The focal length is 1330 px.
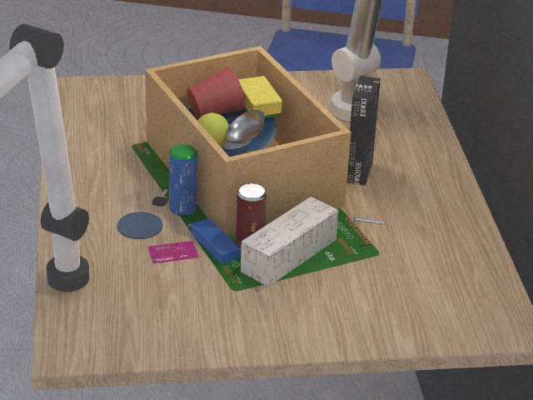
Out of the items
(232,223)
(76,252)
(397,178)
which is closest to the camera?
(76,252)

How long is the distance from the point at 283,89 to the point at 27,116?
2054mm

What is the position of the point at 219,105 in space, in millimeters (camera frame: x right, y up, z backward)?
(-94, 188, -2651)

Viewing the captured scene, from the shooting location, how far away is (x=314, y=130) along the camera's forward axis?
261.6 cm

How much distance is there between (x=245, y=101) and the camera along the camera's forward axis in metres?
2.68

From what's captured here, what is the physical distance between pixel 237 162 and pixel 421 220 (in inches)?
15.72

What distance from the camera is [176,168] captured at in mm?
2494

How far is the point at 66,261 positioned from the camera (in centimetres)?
232.7

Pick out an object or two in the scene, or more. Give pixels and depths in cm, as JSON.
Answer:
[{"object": "sponge", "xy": [261, 97], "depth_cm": 266.8}, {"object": "block", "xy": [216, 241], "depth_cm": 245.1}]

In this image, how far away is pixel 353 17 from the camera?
2757mm

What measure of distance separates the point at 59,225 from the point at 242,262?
34.1cm

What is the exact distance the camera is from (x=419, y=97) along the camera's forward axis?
297.5cm

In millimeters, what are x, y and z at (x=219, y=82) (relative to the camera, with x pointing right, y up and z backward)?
(-94, 233, -2649)

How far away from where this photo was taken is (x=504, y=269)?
245.0 centimetres

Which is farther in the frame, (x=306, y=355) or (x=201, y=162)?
(x=201, y=162)

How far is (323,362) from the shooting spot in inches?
87.36

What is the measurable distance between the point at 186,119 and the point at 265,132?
0.20 m

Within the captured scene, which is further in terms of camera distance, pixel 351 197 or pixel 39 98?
pixel 351 197
